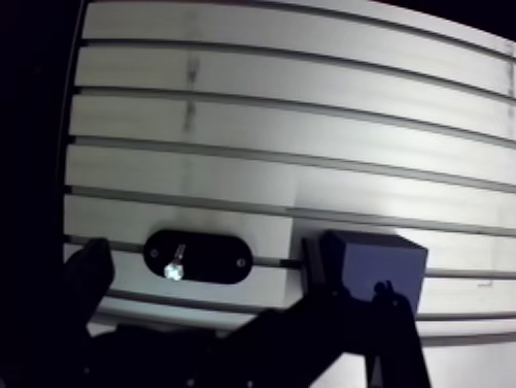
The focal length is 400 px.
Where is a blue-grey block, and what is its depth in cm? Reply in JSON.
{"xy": [367, 259], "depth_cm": 31.1}
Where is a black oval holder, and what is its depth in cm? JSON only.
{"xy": [215, 255], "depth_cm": 36.1}
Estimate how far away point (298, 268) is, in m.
0.380
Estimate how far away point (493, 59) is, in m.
0.373
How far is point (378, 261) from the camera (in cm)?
31.1
